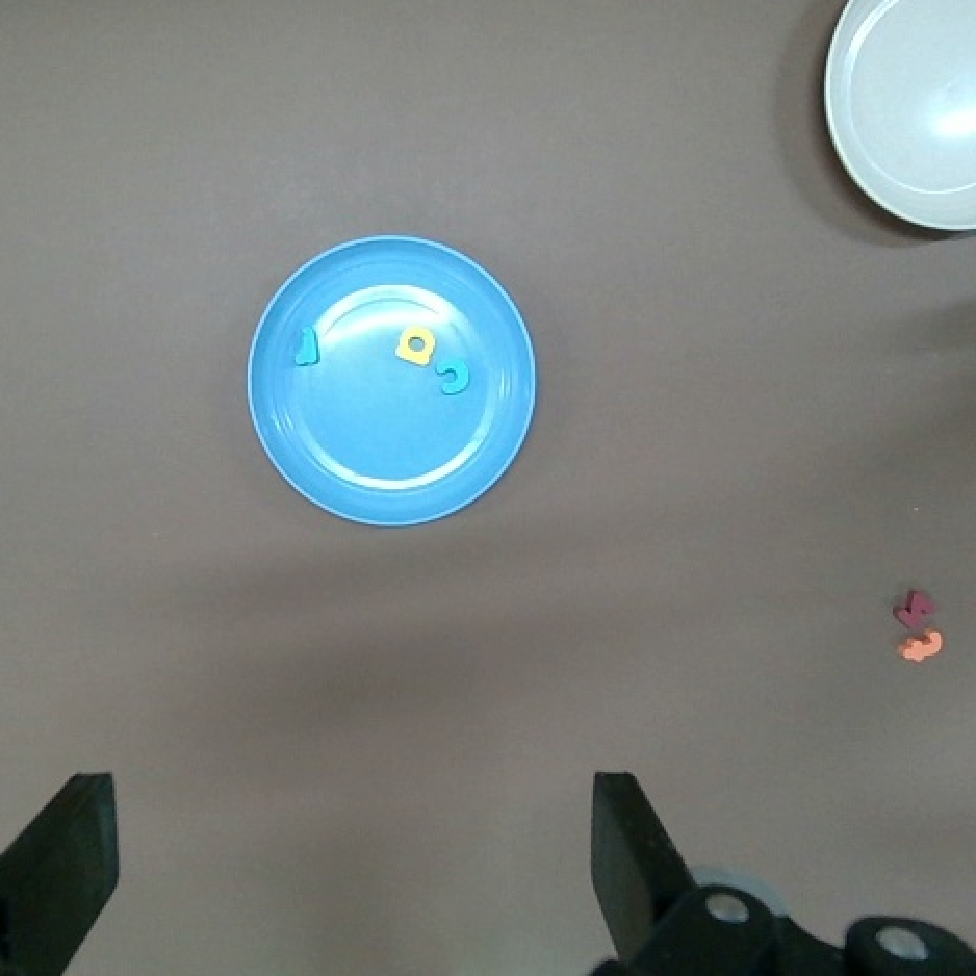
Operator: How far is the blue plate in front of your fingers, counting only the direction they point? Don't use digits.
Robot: seventeen inches
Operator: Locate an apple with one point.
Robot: not in this picture
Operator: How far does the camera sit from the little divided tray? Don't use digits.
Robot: little divided tray not found
